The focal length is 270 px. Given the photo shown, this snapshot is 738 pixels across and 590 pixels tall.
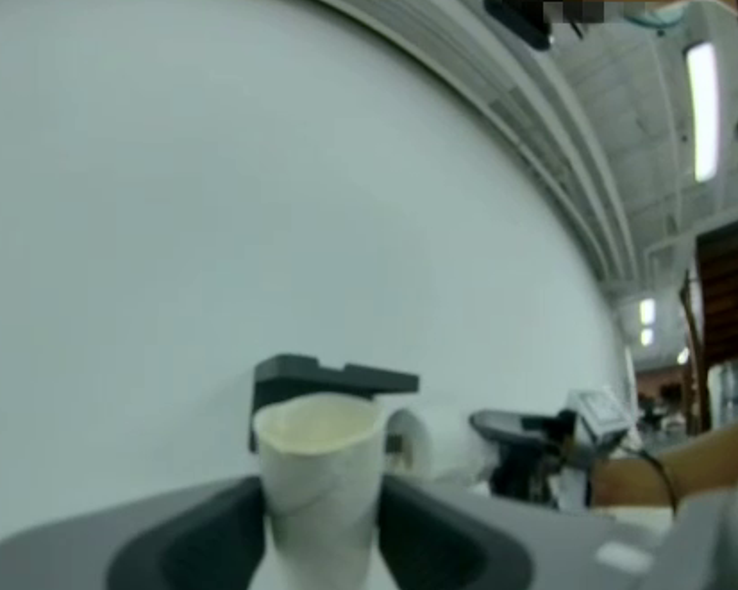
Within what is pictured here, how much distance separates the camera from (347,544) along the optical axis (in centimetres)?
7.9

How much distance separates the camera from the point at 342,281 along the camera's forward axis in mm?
399

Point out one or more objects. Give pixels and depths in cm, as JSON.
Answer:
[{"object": "holder", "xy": [326, 376], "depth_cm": 22.3}]

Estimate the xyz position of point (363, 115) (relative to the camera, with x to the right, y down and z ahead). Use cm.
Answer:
(0.0, -45.9, 65.1)

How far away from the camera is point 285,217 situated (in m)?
0.379

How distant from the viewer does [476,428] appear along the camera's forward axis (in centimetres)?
27.4

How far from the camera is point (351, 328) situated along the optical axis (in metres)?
0.378

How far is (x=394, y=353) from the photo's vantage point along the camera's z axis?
0.413 metres

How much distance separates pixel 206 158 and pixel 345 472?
0.430 m

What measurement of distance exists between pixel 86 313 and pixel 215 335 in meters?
0.141

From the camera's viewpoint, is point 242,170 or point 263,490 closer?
point 263,490

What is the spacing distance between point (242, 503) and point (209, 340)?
22.5 centimetres

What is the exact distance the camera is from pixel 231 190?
34.1 cm

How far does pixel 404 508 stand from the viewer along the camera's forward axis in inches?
3.17

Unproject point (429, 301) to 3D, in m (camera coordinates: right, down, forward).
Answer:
(0.114, 0.010, 0.514)

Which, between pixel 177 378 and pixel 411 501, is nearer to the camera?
pixel 411 501

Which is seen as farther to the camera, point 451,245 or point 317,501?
point 451,245

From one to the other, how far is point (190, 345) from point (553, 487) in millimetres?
409
